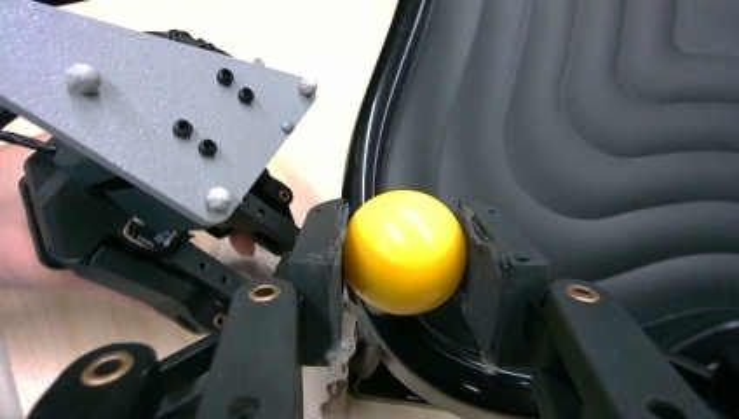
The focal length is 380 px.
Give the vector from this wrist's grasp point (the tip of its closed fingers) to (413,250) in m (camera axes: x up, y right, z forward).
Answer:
(-0.002, 0.001, -0.030)

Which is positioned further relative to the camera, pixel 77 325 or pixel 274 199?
pixel 77 325

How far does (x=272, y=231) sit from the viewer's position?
0.174 m

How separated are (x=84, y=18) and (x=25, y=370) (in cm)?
19.7

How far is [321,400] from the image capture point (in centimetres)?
19.0

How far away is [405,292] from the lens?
8.4 centimetres

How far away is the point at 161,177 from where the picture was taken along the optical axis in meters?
0.091

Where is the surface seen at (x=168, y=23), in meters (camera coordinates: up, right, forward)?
(0.188, -0.204, 0.382)

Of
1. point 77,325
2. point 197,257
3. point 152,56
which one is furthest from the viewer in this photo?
point 77,325

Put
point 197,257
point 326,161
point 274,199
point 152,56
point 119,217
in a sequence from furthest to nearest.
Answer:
point 326,161
point 274,199
point 197,257
point 119,217
point 152,56

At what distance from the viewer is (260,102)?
11.4 cm

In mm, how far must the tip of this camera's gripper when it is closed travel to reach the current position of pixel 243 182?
47

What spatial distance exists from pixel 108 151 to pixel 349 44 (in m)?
0.344

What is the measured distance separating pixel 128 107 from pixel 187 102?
0.014m

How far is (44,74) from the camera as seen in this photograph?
0.255 feet

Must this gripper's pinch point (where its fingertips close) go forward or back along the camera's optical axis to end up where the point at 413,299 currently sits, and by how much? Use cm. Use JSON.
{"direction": "back", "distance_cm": 2.7}

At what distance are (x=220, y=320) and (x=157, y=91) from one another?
9.1 cm

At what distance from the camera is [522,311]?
0.071 m

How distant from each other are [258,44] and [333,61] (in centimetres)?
7.8

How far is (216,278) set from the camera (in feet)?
0.476

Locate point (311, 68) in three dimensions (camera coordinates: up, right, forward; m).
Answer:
(0.132, -0.055, 0.358)

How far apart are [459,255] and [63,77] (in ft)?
0.310

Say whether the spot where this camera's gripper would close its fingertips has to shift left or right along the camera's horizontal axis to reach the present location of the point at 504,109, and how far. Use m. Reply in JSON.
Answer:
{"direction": "right", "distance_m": 0.040}

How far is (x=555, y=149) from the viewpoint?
0.133m

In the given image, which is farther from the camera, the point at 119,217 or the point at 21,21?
the point at 119,217

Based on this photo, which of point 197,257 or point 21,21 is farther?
point 197,257

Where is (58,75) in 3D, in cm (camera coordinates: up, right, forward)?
(2.8, -6.6, 8.0)
